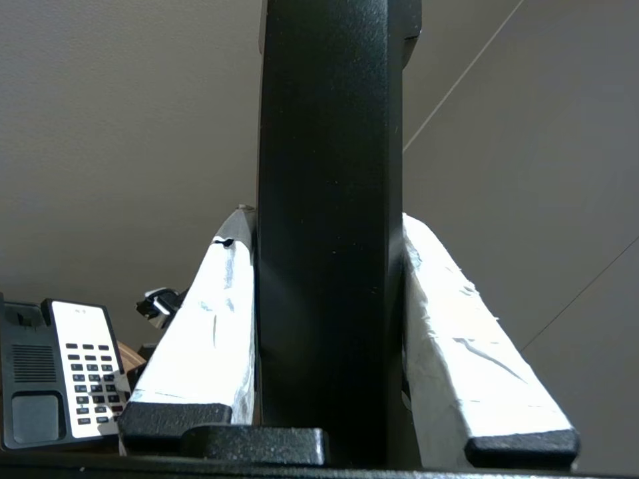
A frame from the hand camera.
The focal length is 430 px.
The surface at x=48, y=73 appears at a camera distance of 20.2 inches.
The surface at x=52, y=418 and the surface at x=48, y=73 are 16.4 inches apart.
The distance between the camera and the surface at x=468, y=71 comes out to 39.9 inches.
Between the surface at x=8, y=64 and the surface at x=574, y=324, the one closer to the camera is the surface at x=8, y=64.
